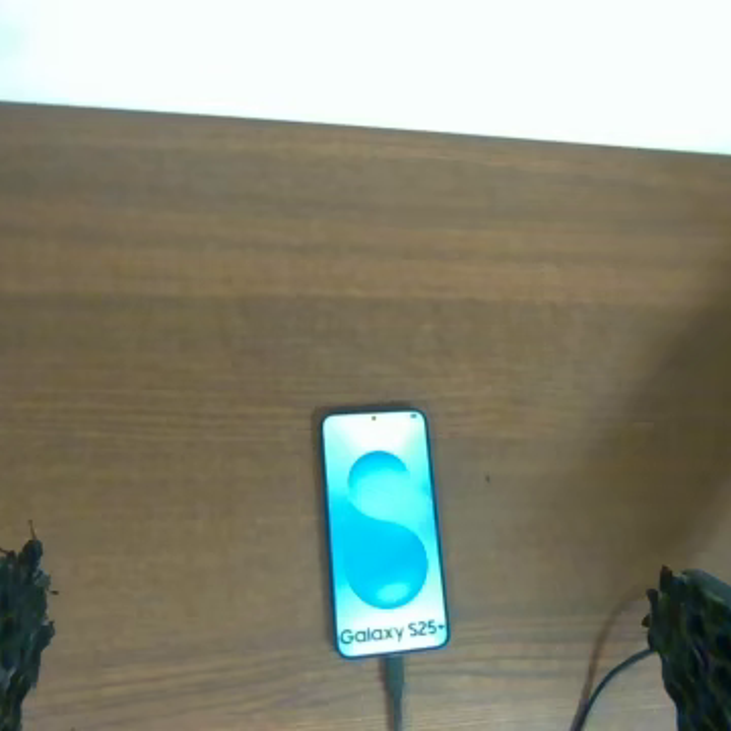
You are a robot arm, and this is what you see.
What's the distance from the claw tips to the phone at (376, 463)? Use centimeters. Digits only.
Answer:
36.0
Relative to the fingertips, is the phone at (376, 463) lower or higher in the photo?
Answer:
higher
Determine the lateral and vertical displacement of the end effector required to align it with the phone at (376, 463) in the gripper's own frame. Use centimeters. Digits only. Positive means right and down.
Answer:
[0.9, 18.7]
